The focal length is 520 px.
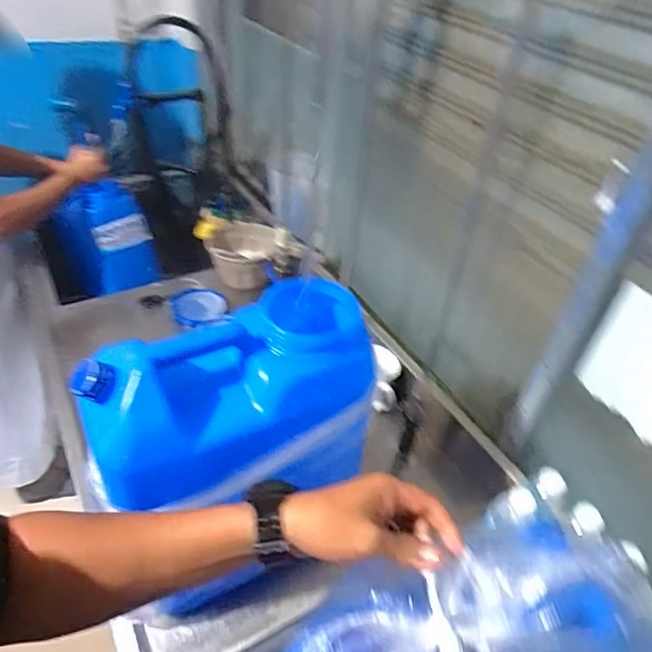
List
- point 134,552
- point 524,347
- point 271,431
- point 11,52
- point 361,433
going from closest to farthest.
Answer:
point 134,552 < point 271,431 < point 361,433 < point 524,347 < point 11,52

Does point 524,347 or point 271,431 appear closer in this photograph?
point 271,431

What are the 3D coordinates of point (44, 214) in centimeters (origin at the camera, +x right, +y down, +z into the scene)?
(-63.5, -25.1, 117.6)

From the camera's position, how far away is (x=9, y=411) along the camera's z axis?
148.9cm

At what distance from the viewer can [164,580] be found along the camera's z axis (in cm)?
41.5

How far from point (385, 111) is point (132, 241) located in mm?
680

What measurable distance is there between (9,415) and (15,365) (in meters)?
0.15

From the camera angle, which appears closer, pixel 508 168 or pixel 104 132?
pixel 508 168

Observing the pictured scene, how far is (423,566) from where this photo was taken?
42.4 cm

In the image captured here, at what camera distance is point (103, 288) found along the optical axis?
1.29m

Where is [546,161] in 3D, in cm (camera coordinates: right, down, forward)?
(40.7, -30.2, 96.2)

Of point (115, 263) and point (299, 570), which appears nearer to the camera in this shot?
point (299, 570)

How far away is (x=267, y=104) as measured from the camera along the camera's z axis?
4.723ft

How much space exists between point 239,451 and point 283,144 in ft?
3.63

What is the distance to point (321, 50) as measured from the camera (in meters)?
1.13

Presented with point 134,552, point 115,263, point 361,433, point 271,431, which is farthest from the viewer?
point 115,263

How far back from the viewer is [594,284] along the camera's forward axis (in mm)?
664

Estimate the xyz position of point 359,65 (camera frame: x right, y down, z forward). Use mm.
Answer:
(74, -581, 1165)

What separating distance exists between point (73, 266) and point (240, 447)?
904mm

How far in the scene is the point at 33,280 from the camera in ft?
4.05

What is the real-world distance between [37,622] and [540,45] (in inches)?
40.88

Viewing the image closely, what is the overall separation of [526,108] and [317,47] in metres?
0.48

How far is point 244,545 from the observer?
41.9 centimetres
